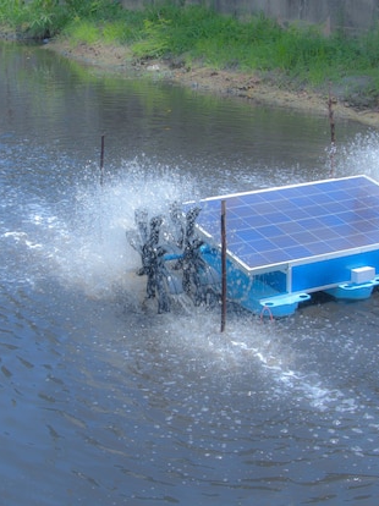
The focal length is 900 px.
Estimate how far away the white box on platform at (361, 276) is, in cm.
1323.4
